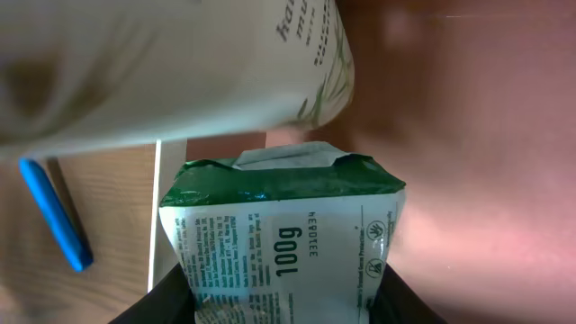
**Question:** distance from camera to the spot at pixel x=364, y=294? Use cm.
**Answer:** 7.0

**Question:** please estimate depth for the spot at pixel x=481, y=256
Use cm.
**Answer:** 14.5

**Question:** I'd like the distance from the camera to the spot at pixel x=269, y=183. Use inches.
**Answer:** 2.7

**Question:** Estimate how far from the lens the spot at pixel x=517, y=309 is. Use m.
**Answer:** 0.142

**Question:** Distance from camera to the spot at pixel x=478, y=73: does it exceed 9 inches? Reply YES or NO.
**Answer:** NO

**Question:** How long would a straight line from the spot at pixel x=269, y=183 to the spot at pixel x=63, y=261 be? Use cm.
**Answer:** 24.6

